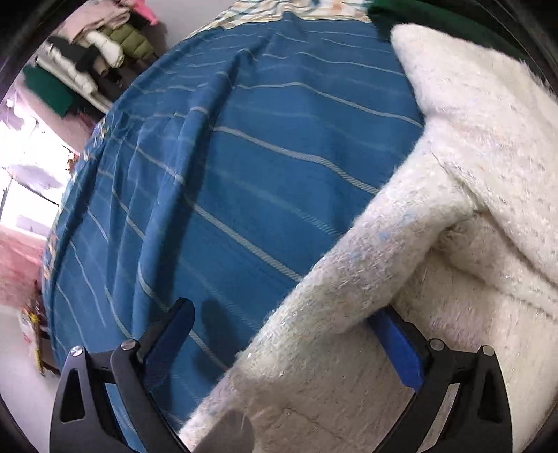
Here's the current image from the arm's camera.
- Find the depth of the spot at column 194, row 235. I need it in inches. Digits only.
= 4.9
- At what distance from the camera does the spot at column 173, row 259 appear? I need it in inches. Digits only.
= 4.9
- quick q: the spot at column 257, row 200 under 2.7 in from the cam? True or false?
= false
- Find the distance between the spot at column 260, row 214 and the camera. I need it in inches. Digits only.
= 4.5
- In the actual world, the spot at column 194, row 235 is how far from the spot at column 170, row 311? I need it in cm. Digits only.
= 5.3
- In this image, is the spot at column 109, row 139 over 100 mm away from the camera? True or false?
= true
